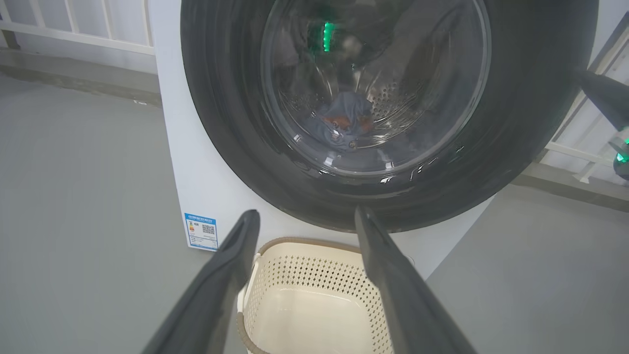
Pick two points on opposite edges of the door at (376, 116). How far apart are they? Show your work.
Physical size ≈ 47.3 cm
Opposite edges: (199, 116), (563, 116)
Size in pixels = 563 − 199 = 364 px
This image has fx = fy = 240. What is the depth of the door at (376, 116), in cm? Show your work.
Distance = focal length × physical size / size in pixels = 240 × 47.3 / 364 = 31.2 cm
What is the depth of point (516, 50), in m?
0.264
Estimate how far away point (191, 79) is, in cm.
30.9
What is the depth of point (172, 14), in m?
0.305
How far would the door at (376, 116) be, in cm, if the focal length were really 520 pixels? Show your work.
Distance = focal length × physical size / size in pixels = 520 × 47.3 / 364 = 67.6 cm
